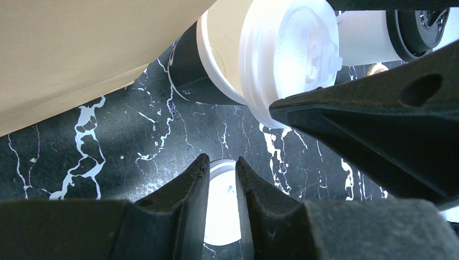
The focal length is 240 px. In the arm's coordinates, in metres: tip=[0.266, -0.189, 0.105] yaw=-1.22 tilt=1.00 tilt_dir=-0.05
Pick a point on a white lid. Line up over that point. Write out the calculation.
White lid: pixel (290, 62)
Where the gripper would land: (173, 151)
Gap right in the picture ≈ 0.029 m
Gap up in the picture ≈ 0.059 m
Picture right, in the arm's axes = (cos(yaw), sin(yaw)) = (cos(-1.22), sin(-1.22)) = (0.344, -0.939)
Picture up, in the arm's axes = (-sin(yaw), cos(yaw)) = (0.939, 0.344)
Move = gap right × picture right + gap up × picture up = 0.029 × (0.344, -0.939) + 0.059 × (0.939, 0.344) = (0.065, -0.007) m
Goal = tip + move = (0.266, -0.189) + (0.065, -0.007) = (0.331, -0.196) m
Length of the move = √(0.065² + (-0.007)²) = 0.065 m
Lined up before the move (within 0.02 m)? 0.065 ≥ 0.02, so no
